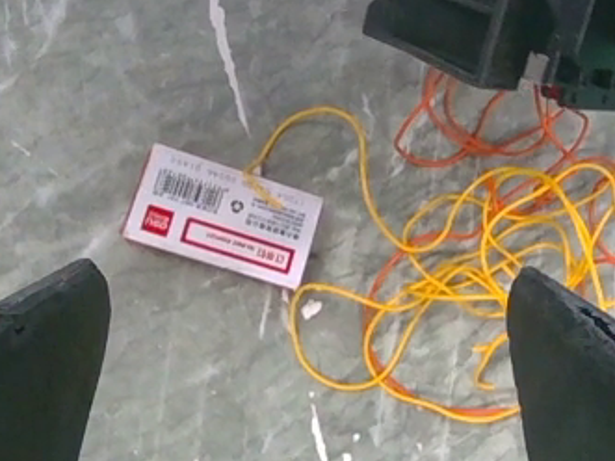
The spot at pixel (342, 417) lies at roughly 32 centimetres from the camera.
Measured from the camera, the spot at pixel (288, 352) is 32 centimetres away.
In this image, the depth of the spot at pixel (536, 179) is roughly 36 centimetres.
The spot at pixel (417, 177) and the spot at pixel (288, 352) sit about 9 centimetres from each other.
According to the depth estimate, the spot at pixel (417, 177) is 34 centimetres from the camera.
